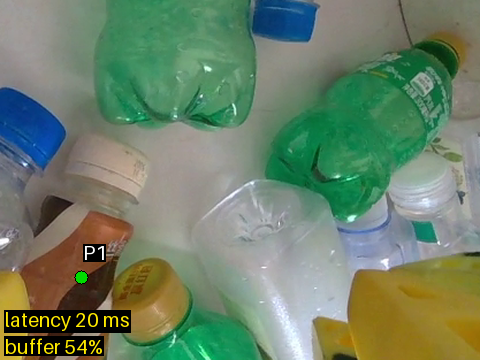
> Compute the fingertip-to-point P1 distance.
0.076m
